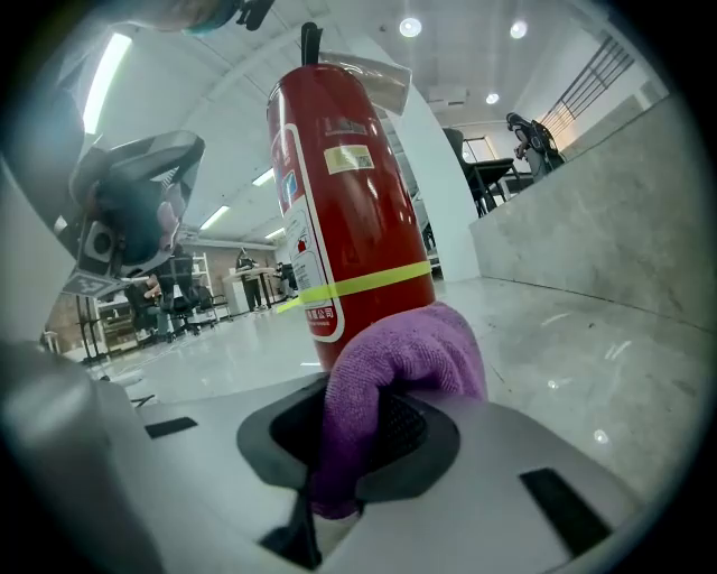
the spot at pixel 268,204 camera range	14.0ft
more distant of the spot at pixel 229,167 / the spot at pixel 433,221	the spot at pixel 229,167
estimated 3D distance, the spot at pixel 243,172 to the spot at pixel 250,193	2.7ft
distance from camera to the spot at pixel 243,172	8.9ft
depth at the spot at pixel 250,193	11.4ft
